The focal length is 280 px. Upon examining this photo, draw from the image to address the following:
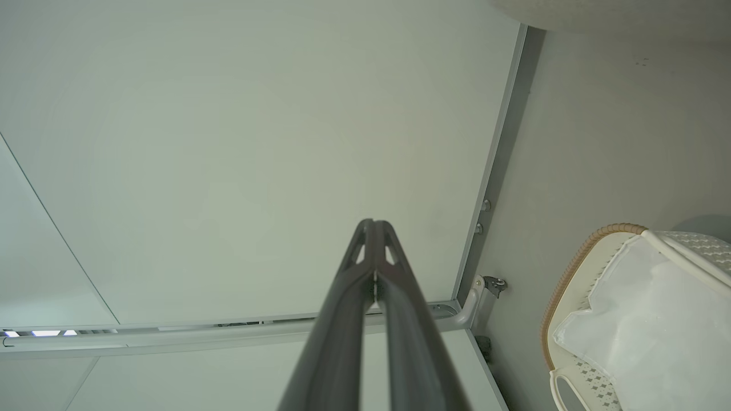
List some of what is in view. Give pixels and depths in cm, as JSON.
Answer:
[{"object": "basket", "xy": [576, 269], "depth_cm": 38.7}]

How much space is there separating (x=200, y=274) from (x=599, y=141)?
1040 mm

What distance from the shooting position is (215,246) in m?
0.78

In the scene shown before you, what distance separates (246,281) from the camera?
2.811ft

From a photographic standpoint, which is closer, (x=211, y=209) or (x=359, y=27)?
(x=359, y=27)

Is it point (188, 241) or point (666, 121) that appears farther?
point (188, 241)

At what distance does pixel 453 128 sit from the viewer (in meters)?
0.70

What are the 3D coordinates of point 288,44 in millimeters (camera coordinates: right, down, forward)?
(-166, -385, 577)

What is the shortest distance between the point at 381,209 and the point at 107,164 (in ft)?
2.23

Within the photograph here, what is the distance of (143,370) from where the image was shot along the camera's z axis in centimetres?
78.3

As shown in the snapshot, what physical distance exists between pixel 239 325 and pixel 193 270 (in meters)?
0.26

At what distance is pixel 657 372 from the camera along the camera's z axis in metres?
0.36

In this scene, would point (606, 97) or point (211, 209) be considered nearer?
point (606, 97)

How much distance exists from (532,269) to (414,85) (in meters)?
0.55

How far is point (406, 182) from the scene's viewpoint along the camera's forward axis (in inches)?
29.98

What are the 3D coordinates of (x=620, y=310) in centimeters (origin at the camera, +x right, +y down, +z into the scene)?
(38.0, 12.7, 39.6)

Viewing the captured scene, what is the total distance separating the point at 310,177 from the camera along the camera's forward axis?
28.58 inches

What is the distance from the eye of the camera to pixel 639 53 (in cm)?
43.0
